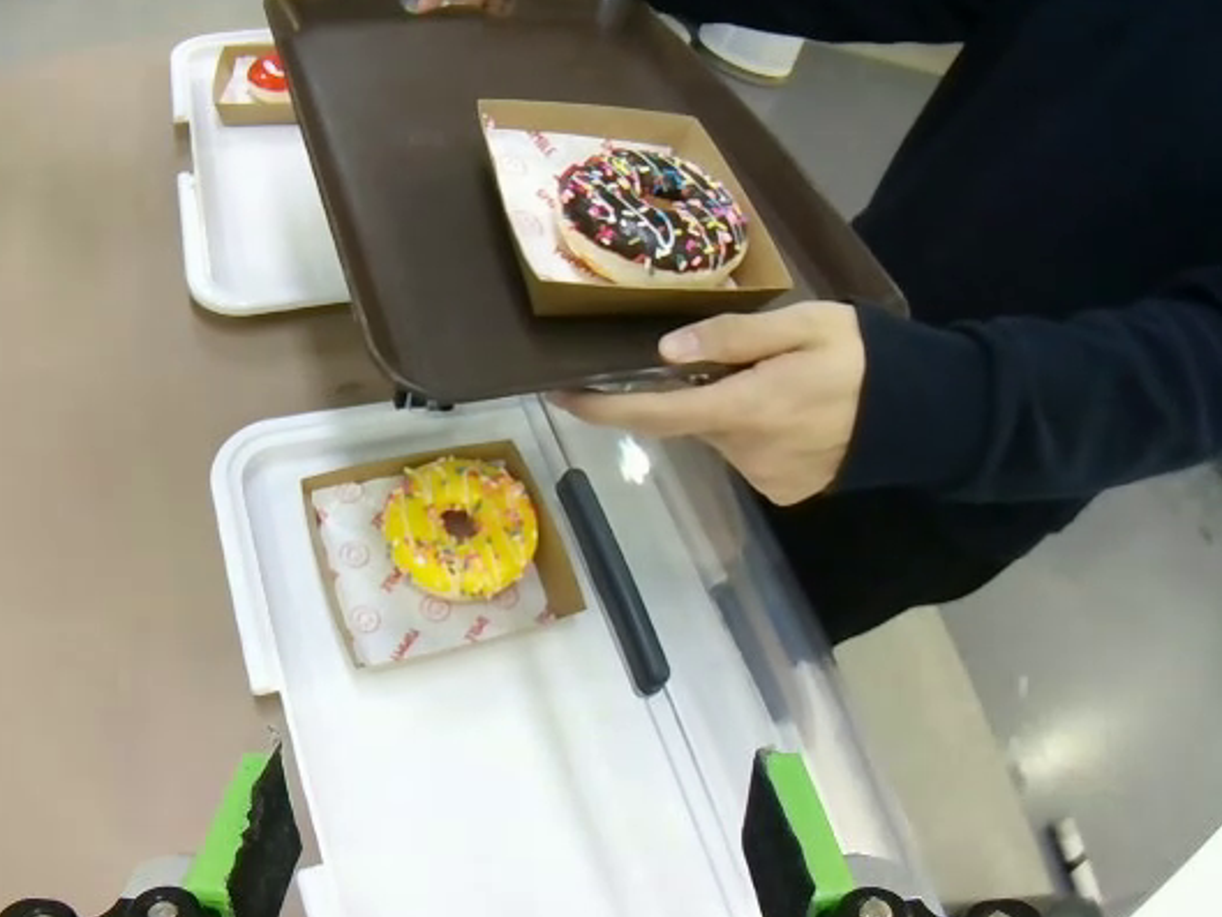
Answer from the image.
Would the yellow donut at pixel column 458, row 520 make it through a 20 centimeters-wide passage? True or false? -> true
